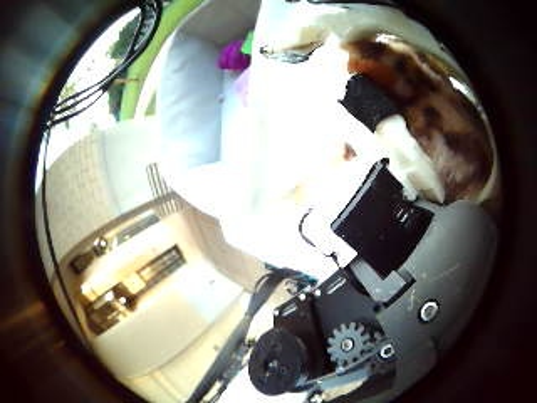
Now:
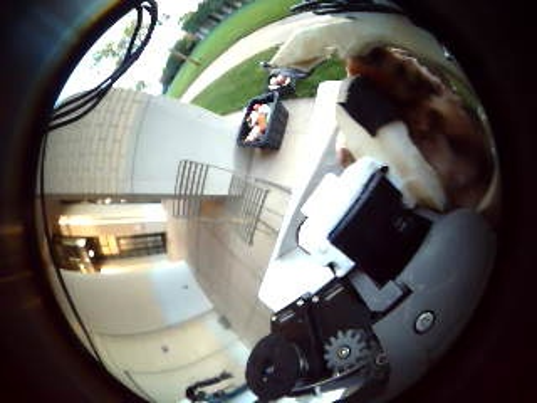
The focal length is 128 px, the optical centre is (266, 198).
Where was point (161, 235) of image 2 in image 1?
[175, 249]
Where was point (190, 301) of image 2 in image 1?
[221, 292]
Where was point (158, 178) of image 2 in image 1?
[137, 191]
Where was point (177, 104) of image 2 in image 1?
[126, 125]
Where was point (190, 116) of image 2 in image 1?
[141, 128]
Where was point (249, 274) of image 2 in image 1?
hidden
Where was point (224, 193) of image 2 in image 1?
hidden
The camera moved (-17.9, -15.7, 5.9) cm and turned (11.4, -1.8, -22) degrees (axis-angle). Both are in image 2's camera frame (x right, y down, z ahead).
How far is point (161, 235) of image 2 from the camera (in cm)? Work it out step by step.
Same point in image 1: (175, 249)
Lens distortion: too large to triangulate
Depth by eye ≈ 488.5 cm
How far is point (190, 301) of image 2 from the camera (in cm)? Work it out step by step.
Same point in image 1: (221, 292)
Lens distortion: too large to triangulate
Depth by eye ≈ 222.2 cm
